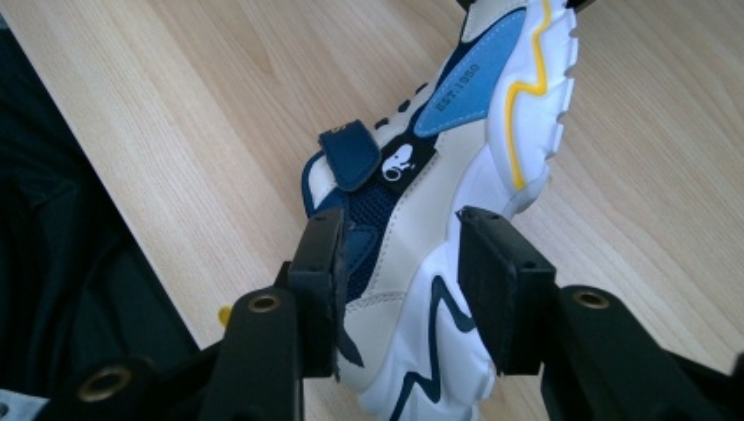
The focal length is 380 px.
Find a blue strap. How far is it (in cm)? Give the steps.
Pixel: (348, 142)
Endpoints: (331, 164), (376, 144)
Span in the image = √((376 - 331)² + (164 - 144)²) = 49 px
Actual span ≈ 2.0 cm
Distance = focal length × actual span / span in the image = 380 × 2.0 / 49 = 15.5 cm
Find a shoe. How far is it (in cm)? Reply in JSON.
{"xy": [455, 153], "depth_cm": 14.8}
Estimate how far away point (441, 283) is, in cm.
14.1
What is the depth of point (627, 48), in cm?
24.9
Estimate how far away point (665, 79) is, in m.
0.244
